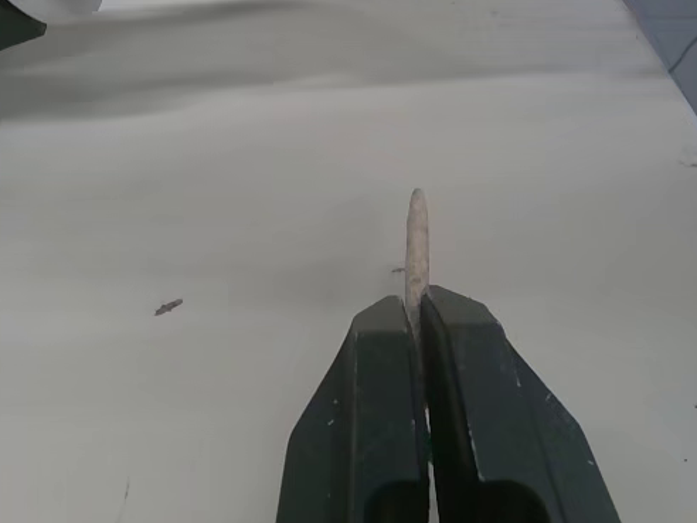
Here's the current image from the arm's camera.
How far back from the lens is the point at x=455, y=444? Use centimetres. A rough figure will do.
6 cm or so.

Compared with the point at x=489, y=322, is the point at x=255, y=99 farther from the camera?
yes

Need depth of the point at x=597, y=37 from the camera. Use centimetres. A rough figure will do.
Close to 20 cm.

